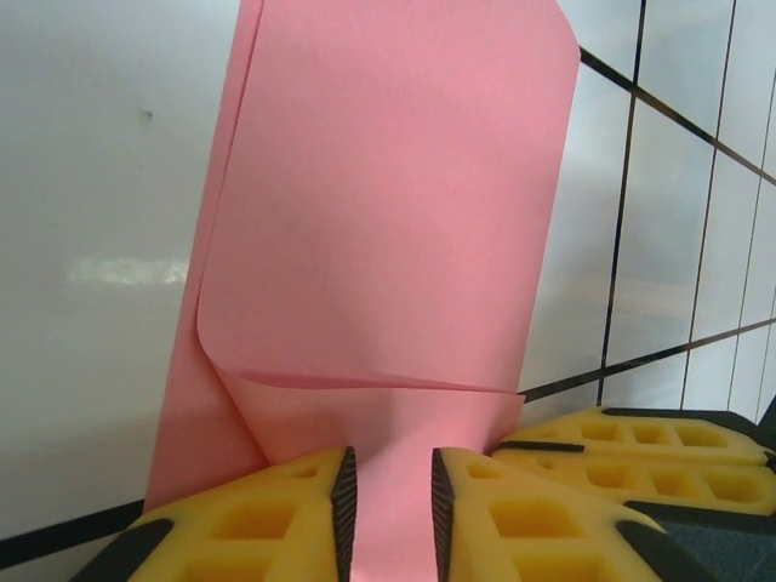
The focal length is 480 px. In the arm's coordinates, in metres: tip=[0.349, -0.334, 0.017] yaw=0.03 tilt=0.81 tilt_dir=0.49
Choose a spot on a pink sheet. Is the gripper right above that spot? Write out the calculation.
Pink sheet: at (361, 284)
Spot straight below the gripper: (365, 454)
Offset right in the picture ≈ -0.001 m
Offset up in the picture ≈ 0.035 m
Picture right, in the arm's axes = (cos(yaw), sin(yaw)) = (cos(0.03), sin(0.03)) = (1.000, 0.030)
Picture up, in the arm's axes = (-sin(yaw), cos(yaw)) = (-0.030, 1.000)
Move = offset right · picture right + offset up · picture up = -0.001 · (1.000, 0.030) + 0.035 · (-0.030, 1.000) = (-0.002, 0.035) m
Goal = tip + move = (0.349, -0.334) + (-0.002, 0.035) = (0.347, -0.299) m
Length of the move = √((-0.002)² + 0.035²) = 0.035 m
Lined up (within 0.02 m)? 0.035 ≥ 0.02, so no
